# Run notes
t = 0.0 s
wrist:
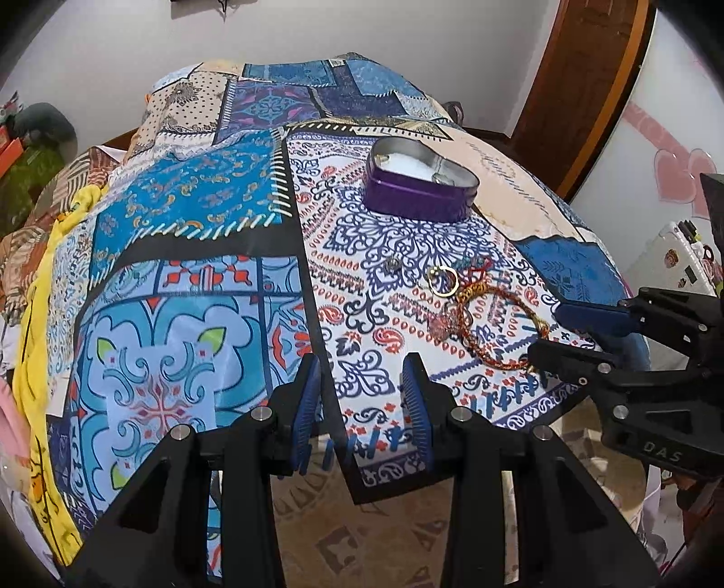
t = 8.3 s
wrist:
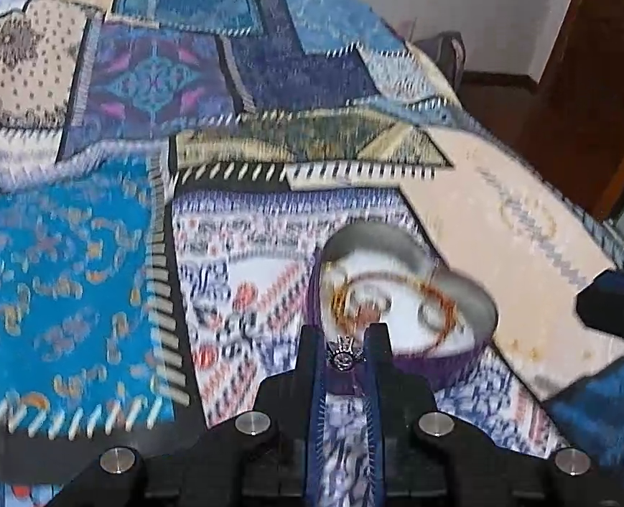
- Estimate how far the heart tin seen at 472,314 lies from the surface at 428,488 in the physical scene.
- 16.3 centimetres.
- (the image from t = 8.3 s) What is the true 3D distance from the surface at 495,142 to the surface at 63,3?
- 62.0 centimetres.
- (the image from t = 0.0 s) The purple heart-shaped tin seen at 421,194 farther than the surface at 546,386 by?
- 6.9 centimetres.
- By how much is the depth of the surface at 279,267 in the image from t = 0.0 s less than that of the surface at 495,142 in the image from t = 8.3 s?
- 29.5 centimetres.
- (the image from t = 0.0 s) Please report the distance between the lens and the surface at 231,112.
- 42.6 centimetres.
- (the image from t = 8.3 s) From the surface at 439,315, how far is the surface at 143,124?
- 37.0 centimetres.
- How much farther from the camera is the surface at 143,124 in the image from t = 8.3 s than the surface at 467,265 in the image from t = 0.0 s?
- 25.6 centimetres.
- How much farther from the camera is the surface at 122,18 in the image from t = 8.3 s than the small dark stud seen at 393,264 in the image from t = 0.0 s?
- 36.4 centimetres.
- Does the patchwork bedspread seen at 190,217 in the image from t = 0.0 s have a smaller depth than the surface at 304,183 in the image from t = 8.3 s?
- Yes.
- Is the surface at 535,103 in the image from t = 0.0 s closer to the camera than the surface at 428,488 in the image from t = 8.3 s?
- No.
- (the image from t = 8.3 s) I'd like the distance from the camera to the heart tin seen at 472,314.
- 21.7 centimetres.
